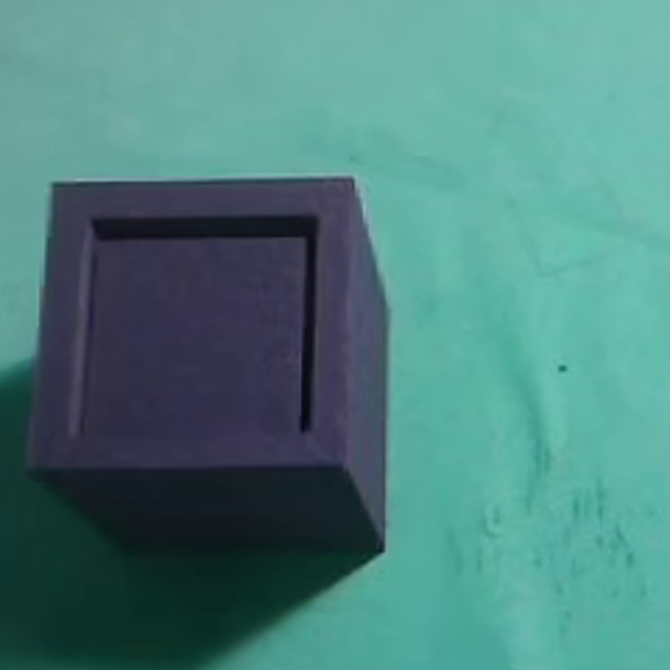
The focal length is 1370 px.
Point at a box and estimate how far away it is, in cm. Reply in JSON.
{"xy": [213, 509], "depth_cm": 37.5}
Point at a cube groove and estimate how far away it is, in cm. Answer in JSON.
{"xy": [202, 330], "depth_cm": 35.6}
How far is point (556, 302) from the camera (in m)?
0.438
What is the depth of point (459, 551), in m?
0.415
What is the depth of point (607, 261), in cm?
44.1
